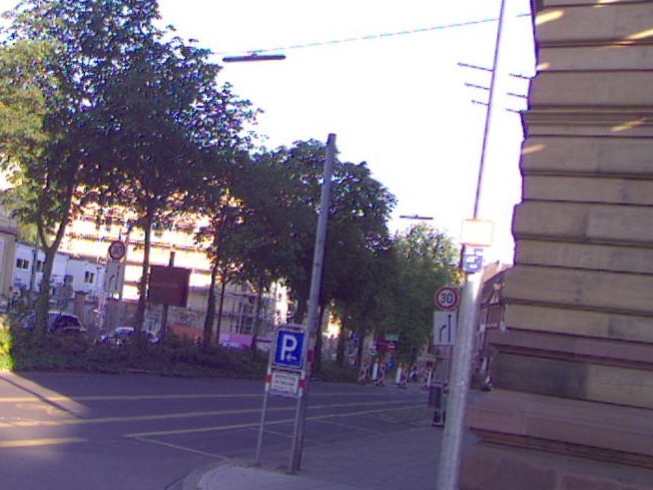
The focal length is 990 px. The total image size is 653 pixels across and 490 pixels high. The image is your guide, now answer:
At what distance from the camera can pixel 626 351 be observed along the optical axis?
28.5ft

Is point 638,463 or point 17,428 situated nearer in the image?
point 638,463

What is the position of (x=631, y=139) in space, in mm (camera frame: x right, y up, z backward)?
(2403, 807, -9037)

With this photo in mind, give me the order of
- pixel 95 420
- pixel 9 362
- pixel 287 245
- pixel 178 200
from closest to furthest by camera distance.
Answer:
pixel 95 420
pixel 9 362
pixel 178 200
pixel 287 245

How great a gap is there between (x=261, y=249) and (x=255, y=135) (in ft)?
23.1

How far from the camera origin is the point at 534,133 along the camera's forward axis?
925 cm

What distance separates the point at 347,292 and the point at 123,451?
40.6 m

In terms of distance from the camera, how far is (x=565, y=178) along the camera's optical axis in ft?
29.9

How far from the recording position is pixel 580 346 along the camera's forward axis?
346 inches

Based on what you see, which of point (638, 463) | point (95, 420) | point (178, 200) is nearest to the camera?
point (638, 463)

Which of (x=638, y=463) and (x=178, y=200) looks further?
(x=178, y=200)

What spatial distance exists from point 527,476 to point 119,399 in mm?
13169

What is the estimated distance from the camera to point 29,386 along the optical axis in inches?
772

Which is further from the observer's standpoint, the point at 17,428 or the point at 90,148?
the point at 90,148

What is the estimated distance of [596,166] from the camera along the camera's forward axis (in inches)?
355

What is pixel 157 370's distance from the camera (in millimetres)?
30588

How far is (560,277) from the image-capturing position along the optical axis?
8966mm

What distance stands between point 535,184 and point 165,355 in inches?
972

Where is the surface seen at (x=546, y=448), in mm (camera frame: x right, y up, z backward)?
(1753, -1635, -8738)

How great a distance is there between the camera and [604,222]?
893 centimetres

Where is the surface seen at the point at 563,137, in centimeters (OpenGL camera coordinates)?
(192, 86, -919)

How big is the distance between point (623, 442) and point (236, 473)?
177 inches

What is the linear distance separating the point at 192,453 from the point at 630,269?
6.86 meters
